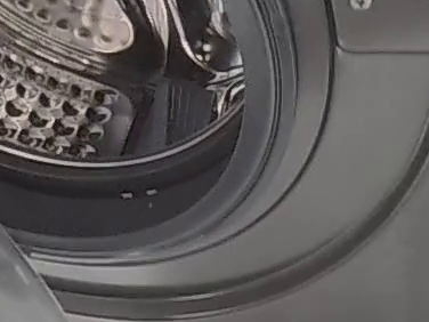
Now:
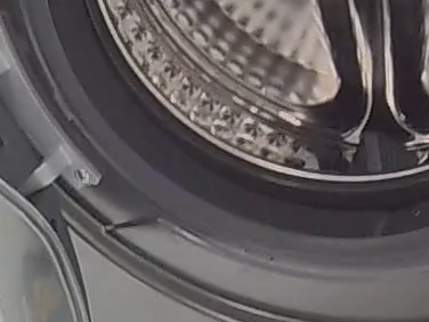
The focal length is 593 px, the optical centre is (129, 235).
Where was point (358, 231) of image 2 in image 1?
[96, 225]
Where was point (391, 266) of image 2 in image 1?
[125, 257]
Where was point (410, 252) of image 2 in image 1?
[137, 247]
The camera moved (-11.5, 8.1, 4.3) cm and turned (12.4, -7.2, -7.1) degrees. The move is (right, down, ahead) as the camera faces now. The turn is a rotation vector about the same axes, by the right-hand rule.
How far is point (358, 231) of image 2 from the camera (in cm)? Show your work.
In image 1: (96, 225)
Lens distortion: too large to triangulate
Estimated depth: about 34.5 cm
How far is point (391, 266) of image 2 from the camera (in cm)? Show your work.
In image 1: (125, 257)
Lens distortion: too large to triangulate
Estimated depth: about 33.1 cm
